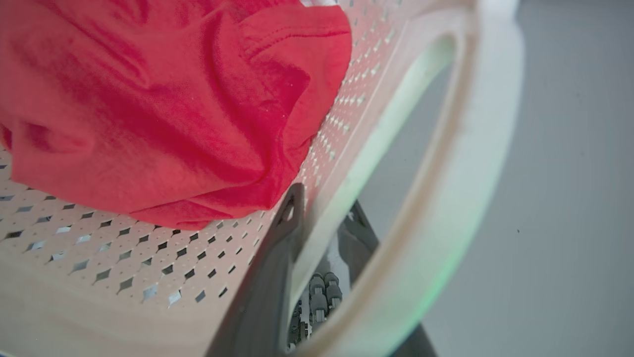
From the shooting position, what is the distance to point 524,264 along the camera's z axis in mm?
302

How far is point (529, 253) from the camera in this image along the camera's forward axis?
30.2cm

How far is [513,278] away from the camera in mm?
302
